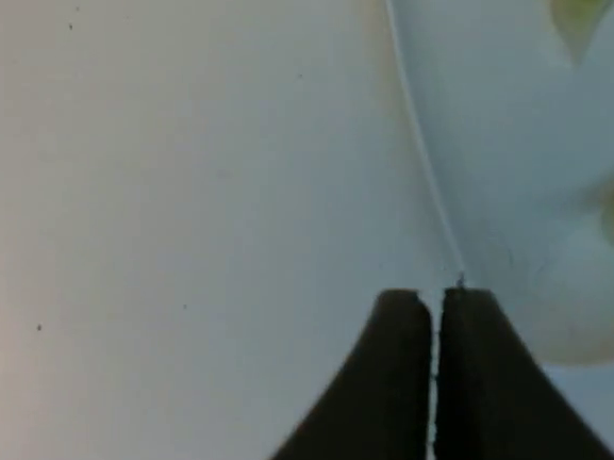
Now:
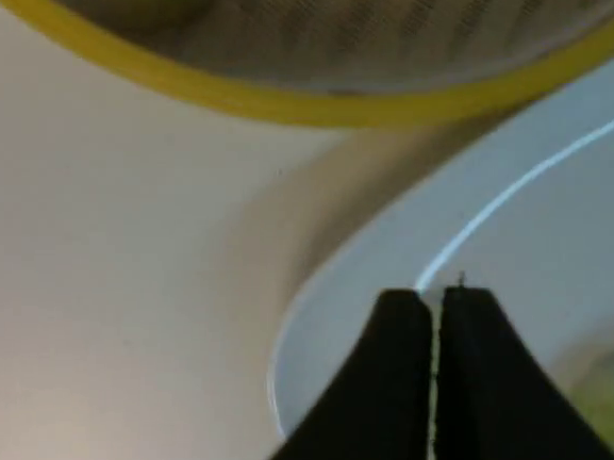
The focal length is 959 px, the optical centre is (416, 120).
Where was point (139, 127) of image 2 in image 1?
out of view
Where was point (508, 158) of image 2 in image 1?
out of view
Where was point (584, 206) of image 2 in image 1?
out of view
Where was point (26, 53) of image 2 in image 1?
out of view
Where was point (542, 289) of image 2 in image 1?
out of view
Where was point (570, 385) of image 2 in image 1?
out of view
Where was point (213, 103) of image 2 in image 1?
out of view
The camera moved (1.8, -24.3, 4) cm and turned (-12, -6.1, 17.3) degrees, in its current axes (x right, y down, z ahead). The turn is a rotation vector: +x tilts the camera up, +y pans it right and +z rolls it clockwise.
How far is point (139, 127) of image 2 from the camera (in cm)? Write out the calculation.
Match in image 1: out of view, so can't triangulate
Depth by eye ≈ 27.1 cm
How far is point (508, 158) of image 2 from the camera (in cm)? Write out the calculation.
Match in image 1: out of view, so can't triangulate
Depth by eye ≈ 28.1 cm
